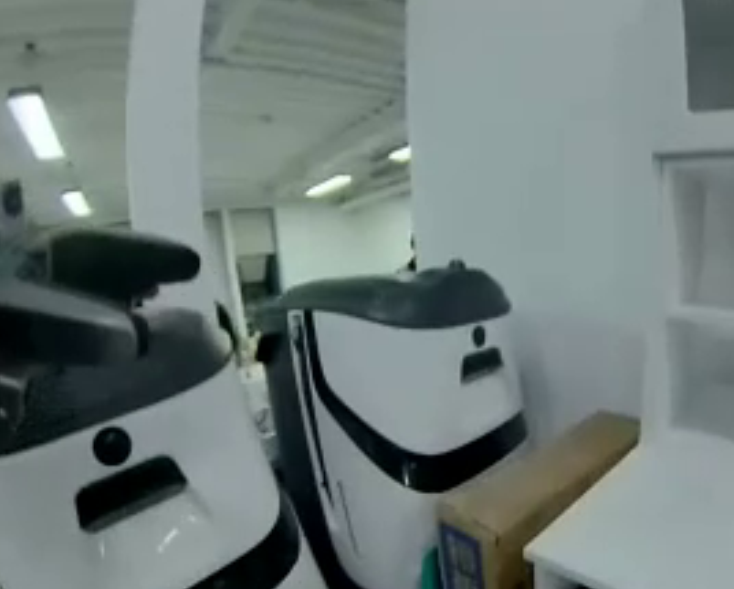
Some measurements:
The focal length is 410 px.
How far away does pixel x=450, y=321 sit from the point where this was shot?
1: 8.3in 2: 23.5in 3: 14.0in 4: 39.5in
4
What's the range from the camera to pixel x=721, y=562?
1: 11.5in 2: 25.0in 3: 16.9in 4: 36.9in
1
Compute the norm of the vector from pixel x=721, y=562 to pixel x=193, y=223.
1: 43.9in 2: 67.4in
2
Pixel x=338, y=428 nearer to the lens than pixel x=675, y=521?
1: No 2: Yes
1
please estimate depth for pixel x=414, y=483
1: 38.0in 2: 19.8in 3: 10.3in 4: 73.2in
1
